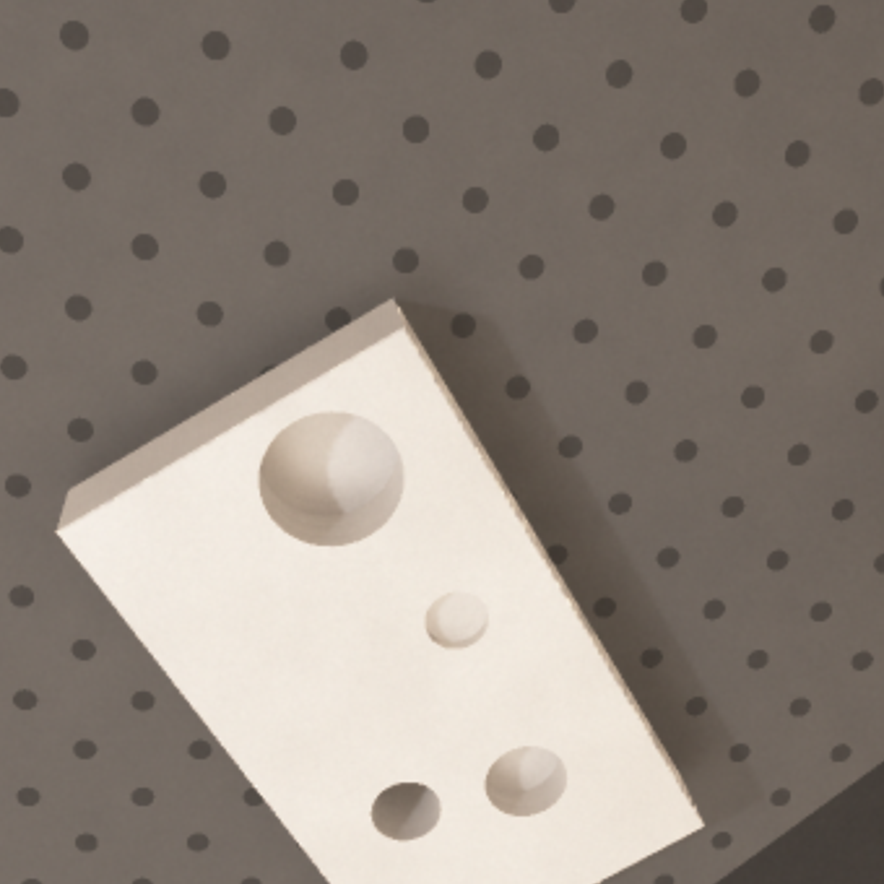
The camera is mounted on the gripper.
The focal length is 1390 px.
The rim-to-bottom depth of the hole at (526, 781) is 0.010 meters.
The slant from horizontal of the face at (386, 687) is 0°.
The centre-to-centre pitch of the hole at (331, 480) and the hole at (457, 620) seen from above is 0.046 meters.
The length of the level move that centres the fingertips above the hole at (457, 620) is 0.041 meters.
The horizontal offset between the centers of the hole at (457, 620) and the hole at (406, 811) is 0.054 meters.
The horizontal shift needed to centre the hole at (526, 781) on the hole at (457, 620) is 0.049 meters.
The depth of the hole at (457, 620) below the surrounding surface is 0.004 meters.
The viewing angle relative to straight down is 22°.
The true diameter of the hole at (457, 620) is 0.015 meters.
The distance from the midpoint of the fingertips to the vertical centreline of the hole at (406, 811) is 0.088 meters.
